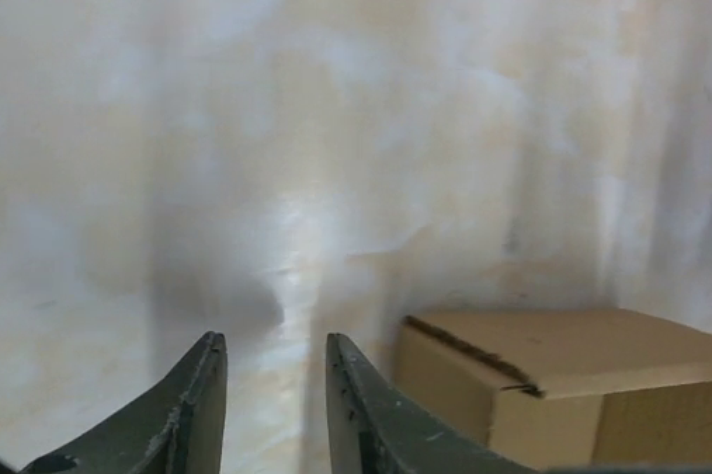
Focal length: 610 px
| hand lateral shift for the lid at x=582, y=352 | 8cm to the right. |
